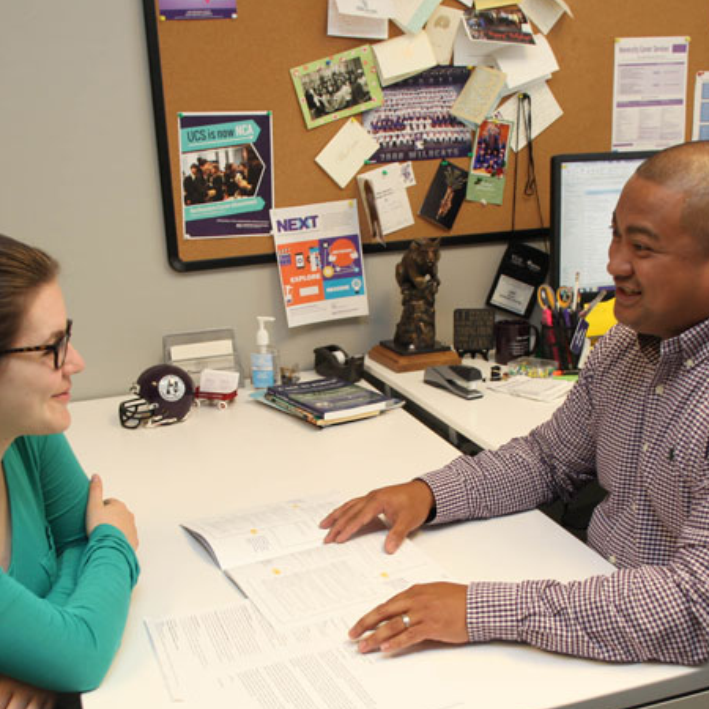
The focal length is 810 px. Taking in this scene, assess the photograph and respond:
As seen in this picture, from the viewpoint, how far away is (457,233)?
228cm

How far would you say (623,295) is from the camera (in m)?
1.22

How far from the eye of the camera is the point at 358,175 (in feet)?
7.03

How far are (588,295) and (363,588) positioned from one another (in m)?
1.29

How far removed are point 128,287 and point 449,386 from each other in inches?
32.8

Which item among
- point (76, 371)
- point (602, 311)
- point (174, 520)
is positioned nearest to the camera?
point (76, 371)

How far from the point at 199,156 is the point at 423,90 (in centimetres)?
62

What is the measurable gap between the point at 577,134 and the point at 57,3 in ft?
4.65

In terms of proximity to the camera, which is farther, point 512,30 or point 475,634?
point 512,30

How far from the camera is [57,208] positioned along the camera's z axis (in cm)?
191

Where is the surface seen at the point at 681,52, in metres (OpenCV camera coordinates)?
(0.94, -0.87, 2.38)

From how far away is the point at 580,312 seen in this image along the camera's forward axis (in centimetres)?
209

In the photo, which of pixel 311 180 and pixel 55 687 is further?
pixel 311 180

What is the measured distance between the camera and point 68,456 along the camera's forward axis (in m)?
1.30

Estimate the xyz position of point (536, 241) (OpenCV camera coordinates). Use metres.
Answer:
(0.53, -0.33, 2.38)

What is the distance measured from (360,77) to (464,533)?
1.26 metres

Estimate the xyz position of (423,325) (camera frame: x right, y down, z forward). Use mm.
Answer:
(178, -76, 2127)

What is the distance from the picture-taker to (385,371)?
211 centimetres

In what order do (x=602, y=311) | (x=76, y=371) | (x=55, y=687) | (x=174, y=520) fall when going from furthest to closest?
1. (x=602, y=311)
2. (x=174, y=520)
3. (x=76, y=371)
4. (x=55, y=687)

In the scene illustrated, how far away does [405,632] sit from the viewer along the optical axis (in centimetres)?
100

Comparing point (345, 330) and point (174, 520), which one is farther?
point (345, 330)

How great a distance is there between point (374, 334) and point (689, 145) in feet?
3.99

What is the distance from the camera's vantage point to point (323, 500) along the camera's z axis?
141 cm
